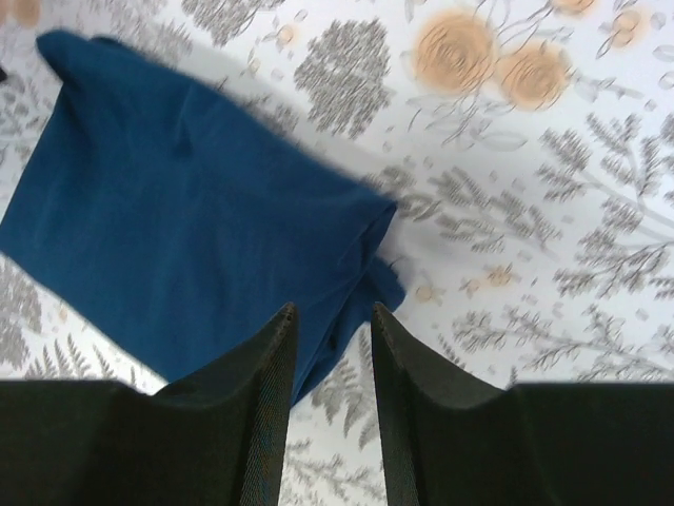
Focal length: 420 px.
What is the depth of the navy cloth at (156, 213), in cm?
27.2
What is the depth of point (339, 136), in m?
0.239
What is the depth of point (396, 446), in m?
0.080
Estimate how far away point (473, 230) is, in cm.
22.2
